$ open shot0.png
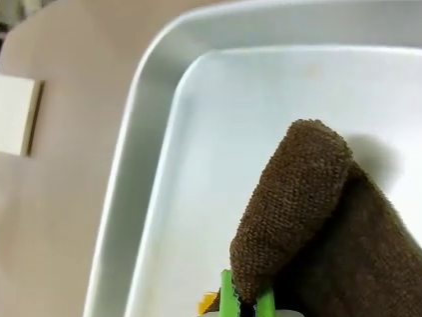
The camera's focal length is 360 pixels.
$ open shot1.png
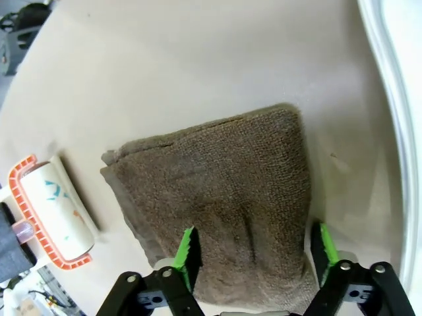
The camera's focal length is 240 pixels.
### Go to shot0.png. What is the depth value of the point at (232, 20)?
The z-distance from the camera to the point at (232, 20) is 7.1 inches.

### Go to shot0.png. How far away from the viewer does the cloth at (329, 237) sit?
The distance between the lens and the cloth at (329, 237) is 4.9 inches.

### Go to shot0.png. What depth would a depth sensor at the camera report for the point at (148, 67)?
The camera sees the point at (148, 67) at a depth of 8.8 inches.

